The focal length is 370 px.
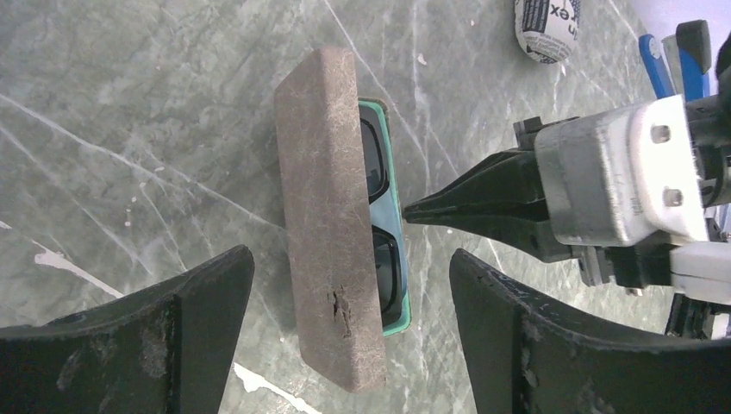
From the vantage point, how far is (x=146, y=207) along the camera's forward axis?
20.0cm

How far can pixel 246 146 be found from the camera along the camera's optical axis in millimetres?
228

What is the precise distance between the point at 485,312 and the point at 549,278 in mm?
295

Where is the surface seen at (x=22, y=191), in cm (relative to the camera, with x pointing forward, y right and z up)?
(17.6, -16.3, 0.9)

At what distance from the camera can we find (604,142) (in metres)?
0.116

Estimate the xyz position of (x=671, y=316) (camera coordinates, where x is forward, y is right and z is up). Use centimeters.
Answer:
(46.7, 39.1, -13.6)

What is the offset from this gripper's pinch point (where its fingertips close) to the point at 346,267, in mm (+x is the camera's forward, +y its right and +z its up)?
(11, -1, -8)

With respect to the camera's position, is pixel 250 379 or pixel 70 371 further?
pixel 250 379

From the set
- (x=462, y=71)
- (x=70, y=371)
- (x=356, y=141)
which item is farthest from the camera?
(x=462, y=71)

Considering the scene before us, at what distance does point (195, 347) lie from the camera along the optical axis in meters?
0.098

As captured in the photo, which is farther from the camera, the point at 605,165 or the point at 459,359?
the point at 459,359

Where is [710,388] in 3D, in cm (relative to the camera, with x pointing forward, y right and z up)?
(4.0, 3.8, -2.0)

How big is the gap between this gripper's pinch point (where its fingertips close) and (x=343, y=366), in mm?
56

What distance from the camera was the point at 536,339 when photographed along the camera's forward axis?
0.073 m

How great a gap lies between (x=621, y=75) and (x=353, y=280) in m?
0.482

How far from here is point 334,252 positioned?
0.165 meters

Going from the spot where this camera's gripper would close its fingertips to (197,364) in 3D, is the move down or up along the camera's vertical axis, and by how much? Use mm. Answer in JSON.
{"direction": "down", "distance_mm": 24}

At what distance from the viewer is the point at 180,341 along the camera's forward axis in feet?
0.295

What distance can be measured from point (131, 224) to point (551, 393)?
205 millimetres

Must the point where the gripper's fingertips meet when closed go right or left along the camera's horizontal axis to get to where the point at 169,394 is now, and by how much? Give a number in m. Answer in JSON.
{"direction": "left", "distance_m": 0.039}

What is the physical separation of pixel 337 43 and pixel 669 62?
47.2 centimetres

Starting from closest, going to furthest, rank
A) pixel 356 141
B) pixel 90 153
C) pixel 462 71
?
pixel 356 141, pixel 90 153, pixel 462 71

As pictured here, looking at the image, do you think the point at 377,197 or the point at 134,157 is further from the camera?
the point at 377,197

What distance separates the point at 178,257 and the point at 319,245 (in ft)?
0.285

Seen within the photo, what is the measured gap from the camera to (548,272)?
1.172 ft

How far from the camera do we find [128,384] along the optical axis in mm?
71

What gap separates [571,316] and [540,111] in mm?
344
